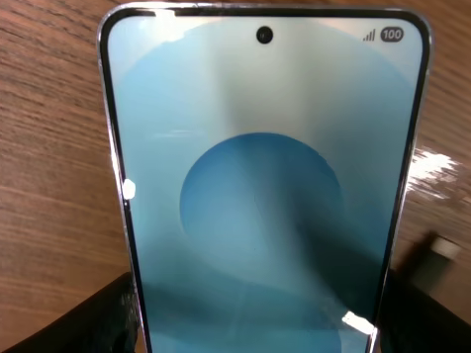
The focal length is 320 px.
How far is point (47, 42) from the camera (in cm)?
8.5
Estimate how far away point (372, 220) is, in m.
0.077
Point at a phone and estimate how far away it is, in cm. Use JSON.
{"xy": [265, 94], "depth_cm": 6.5}
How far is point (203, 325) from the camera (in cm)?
8.9
